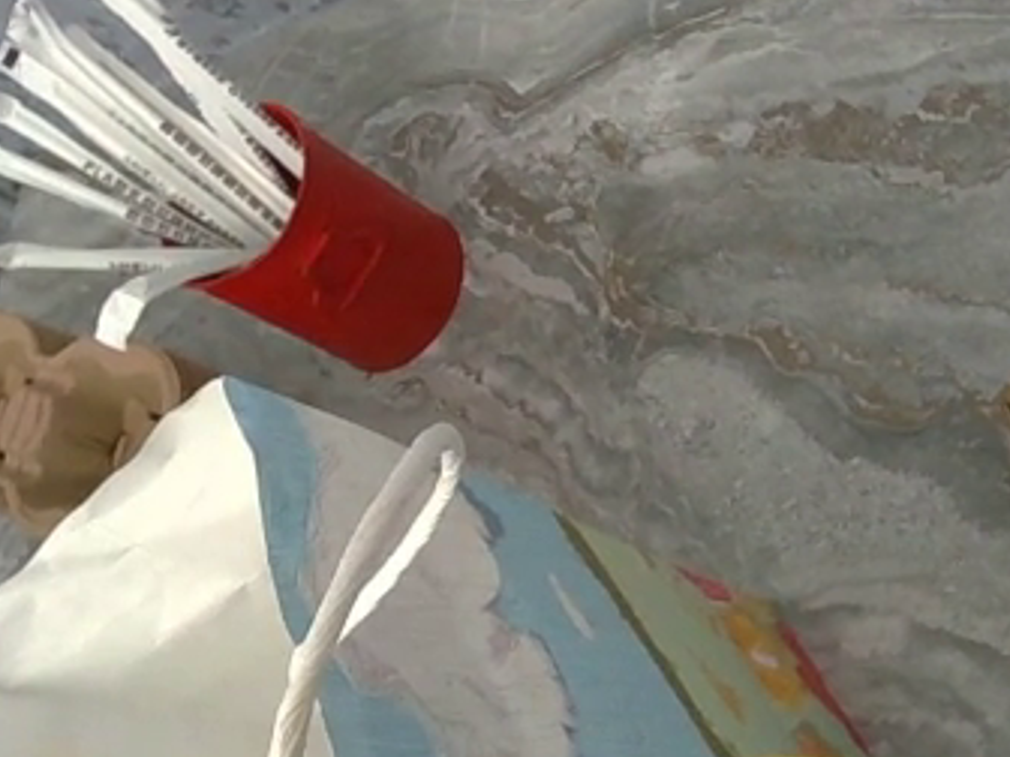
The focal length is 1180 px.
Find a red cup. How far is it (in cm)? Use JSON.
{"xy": [362, 271], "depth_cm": 54.1}
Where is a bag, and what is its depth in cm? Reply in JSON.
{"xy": [536, 728], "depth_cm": 22.8}
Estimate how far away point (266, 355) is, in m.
0.67
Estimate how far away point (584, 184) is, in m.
0.56
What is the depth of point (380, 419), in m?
0.60
